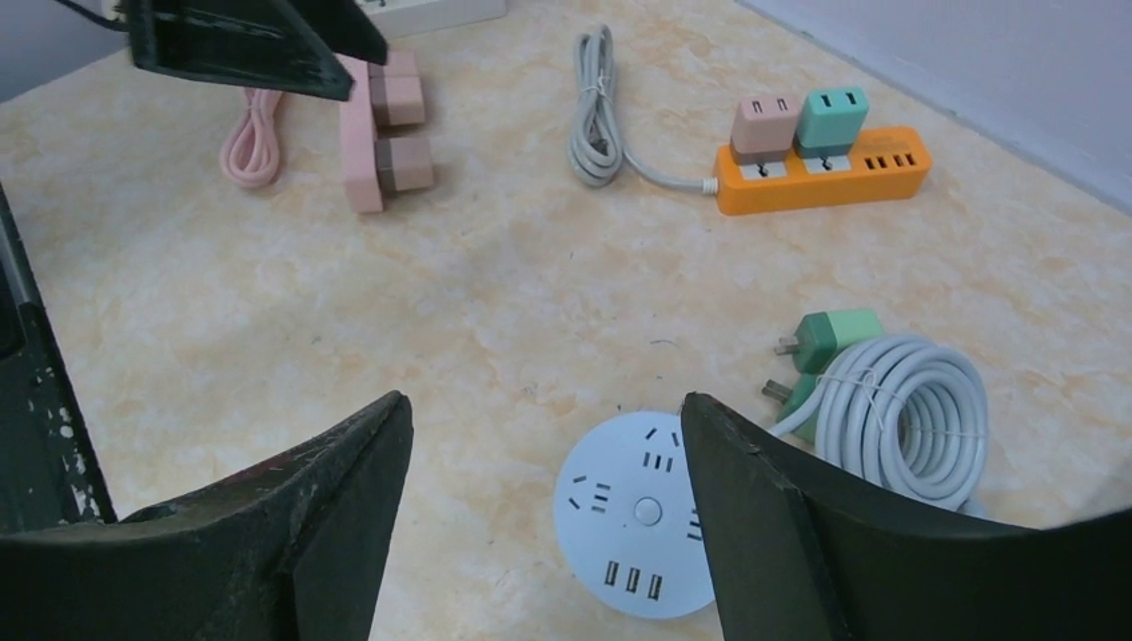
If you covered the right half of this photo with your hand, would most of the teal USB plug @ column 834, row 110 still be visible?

no

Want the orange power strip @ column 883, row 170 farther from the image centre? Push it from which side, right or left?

left

